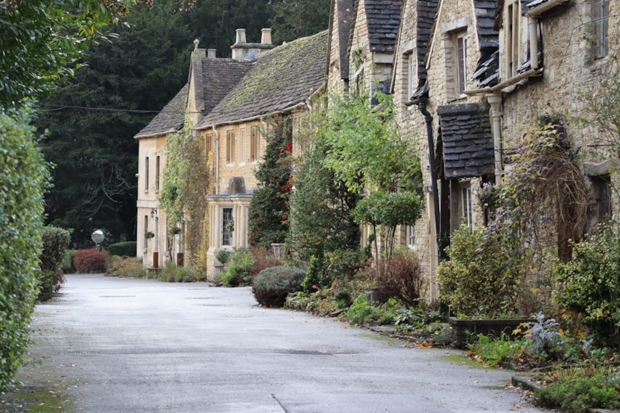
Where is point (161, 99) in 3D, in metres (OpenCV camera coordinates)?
(-9.03, -6.52, 60.16)

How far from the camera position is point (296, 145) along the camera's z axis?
34.0 meters

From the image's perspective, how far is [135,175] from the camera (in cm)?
5668

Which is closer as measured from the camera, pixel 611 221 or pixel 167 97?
pixel 611 221

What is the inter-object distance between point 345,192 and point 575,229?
41.7 ft

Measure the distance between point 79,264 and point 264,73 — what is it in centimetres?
1774

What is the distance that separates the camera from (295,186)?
28.7 meters

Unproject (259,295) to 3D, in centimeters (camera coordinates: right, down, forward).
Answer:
(-132, 232, 2569)

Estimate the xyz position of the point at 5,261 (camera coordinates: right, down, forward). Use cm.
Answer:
(-260, 47, 845)

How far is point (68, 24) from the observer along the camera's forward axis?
1285 cm

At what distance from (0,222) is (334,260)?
698 inches

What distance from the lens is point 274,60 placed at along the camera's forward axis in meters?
43.6

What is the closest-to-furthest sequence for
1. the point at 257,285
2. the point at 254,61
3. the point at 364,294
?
the point at 364,294
the point at 257,285
the point at 254,61

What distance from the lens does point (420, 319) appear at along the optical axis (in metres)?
18.3

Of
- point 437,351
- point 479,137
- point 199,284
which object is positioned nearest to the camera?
point 437,351

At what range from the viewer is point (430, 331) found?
56.0 feet

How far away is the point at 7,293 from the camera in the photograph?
8512 millimetres

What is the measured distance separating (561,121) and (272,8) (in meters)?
52.6

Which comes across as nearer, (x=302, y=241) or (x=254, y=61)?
(x=302, y=241)

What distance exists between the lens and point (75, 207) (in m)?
57.7

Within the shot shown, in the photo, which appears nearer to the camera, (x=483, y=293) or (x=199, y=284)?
(x=483, y=293)

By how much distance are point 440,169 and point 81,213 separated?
4126 centimetres

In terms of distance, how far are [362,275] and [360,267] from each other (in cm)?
124
